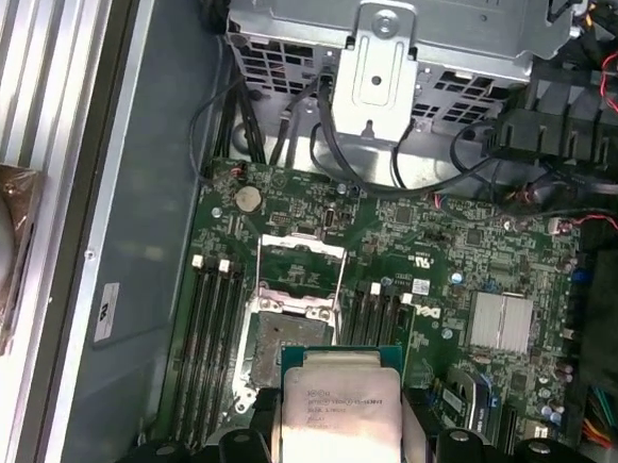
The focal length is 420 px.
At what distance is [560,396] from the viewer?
0.320m

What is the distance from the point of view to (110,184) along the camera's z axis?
0.618 ft

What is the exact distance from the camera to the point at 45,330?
182mm

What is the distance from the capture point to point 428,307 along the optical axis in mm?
327

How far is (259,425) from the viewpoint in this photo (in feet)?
0.398

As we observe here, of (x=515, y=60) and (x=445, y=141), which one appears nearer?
(x=515, y=60)

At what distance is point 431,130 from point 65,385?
1.026 feet

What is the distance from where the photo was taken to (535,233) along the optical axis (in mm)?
331

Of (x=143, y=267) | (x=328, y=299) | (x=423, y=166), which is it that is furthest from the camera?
(x=423, y=166)

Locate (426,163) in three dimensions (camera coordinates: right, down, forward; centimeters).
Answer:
(9.7, -5.7, 35.0)

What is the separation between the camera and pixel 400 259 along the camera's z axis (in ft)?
1.086

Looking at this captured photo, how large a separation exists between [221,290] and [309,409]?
0.189 m

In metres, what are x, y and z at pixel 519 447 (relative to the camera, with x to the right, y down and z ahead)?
(0.054, 0.055, 0.105)

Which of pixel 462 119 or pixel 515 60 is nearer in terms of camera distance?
pixel 515 60

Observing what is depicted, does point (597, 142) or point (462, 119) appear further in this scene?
point (462, 119)

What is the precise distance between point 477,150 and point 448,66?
0.110 m

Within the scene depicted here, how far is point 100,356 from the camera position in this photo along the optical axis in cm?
22.3

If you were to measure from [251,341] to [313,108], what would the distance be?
19.5 centimetres

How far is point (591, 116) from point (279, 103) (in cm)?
22.9

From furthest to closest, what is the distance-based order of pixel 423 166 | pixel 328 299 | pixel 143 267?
pixel 423 166, pixel 328 299, pixel 143 267

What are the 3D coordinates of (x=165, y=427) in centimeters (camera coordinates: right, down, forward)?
(-11.0, 15.0, 32.1)

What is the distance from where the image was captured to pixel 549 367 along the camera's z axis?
32.1 cm

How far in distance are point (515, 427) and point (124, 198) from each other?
0.314m
